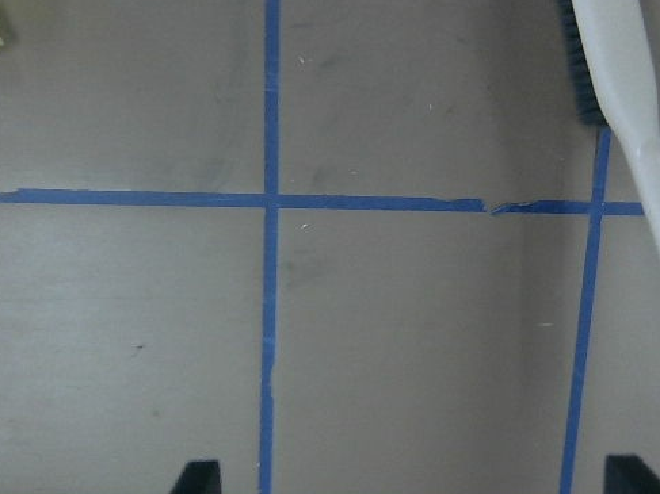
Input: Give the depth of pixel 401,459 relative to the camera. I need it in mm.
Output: Roughly 489 mm from the viewpoint.
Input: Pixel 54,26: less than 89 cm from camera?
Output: yes
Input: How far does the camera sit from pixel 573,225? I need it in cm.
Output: Roughly 45.5 cm.
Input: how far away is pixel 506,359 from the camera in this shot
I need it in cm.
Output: 47.4 cm or so.
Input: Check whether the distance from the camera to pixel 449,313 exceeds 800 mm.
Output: no
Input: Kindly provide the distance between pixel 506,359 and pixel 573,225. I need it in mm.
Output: About 114 mm, straight-line.
